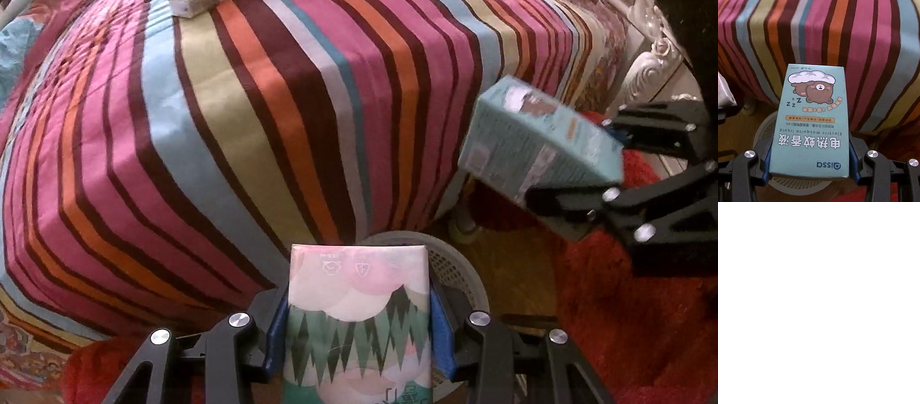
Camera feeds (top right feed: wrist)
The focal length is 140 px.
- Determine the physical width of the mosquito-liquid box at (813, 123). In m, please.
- Around 0.046 meters across.
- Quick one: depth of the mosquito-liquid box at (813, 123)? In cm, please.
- Around 8.8 centimeters.
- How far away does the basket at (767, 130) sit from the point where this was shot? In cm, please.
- About 40.7 centimeters from the camera.
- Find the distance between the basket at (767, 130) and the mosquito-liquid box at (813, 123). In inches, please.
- I get 14.2 inches.
